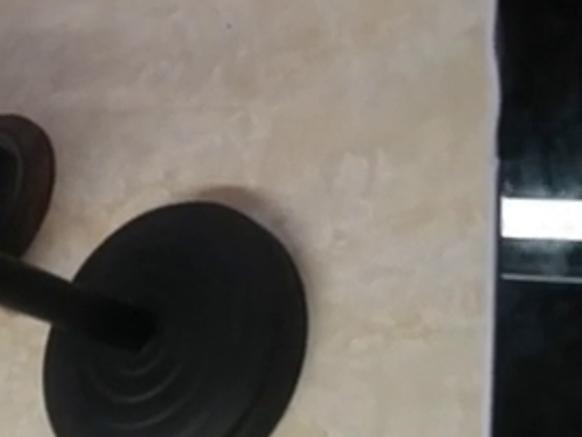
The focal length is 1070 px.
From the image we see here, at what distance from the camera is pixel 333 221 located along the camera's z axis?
383 mm

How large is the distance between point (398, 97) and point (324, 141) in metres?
0.032

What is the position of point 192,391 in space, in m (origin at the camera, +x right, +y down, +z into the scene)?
(-0.033, 0.059, 0.361)

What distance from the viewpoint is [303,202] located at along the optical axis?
15.50 inches

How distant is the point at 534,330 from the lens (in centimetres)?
24.7

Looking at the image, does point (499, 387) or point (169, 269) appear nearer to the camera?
point (499, 387)

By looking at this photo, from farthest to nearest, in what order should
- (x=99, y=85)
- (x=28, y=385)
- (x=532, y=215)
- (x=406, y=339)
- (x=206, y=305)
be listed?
(x=99, y=85), (x=28, y=385), (x=206, y=305), (x=406, y=339), (x=532, y=215)

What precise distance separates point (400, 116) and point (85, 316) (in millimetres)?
132

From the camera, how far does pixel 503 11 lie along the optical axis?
0.782 ft

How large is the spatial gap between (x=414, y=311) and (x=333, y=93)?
3.90 inches

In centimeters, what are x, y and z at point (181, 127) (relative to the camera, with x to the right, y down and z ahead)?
(-4.5, -3.8, 44.4)

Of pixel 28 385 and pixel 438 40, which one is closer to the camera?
pixel 438 40

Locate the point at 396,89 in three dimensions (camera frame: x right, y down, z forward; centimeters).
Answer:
(3.9, -4.7, 39.1)

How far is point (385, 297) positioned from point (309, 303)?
2.9 centimetres

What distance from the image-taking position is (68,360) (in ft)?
1.305

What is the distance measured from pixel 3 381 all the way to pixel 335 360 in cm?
16.0

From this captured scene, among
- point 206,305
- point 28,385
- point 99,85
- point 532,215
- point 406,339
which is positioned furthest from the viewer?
point 99,85

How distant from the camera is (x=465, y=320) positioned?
34.0 centimetres

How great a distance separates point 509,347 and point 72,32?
0.329m

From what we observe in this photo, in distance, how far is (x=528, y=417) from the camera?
0.252 metres

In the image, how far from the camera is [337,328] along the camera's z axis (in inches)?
14.34

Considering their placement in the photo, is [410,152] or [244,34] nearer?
[410,152]

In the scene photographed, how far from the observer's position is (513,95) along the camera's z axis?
240mm
